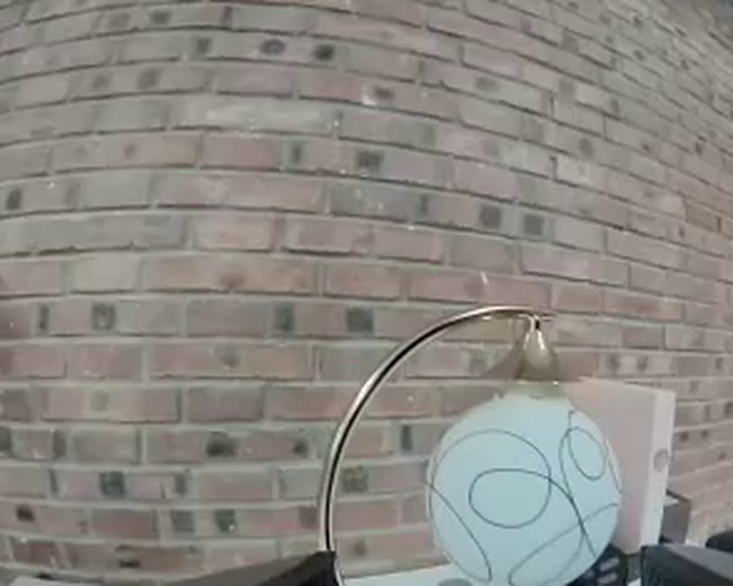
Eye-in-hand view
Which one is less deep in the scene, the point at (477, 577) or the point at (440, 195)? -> point at (477, 577)
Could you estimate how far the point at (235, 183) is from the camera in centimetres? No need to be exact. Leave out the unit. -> 55
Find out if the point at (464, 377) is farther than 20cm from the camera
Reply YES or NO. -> YES.
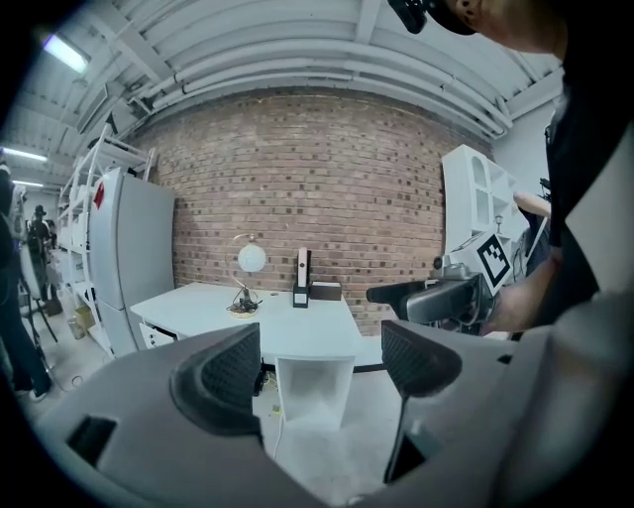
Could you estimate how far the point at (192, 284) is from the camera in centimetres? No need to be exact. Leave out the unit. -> 96
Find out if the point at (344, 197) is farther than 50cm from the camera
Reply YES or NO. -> YES.
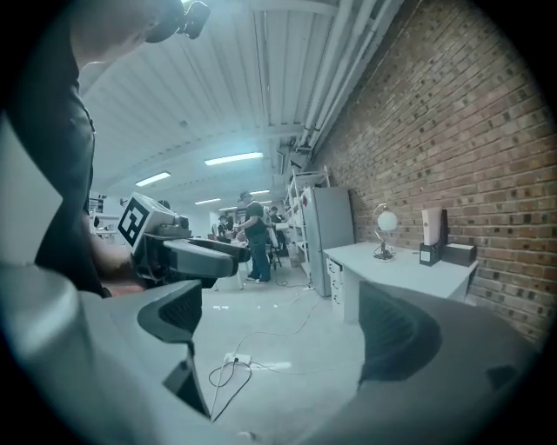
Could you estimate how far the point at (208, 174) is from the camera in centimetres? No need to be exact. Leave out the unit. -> 359
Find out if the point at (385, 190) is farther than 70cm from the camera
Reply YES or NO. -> YES.
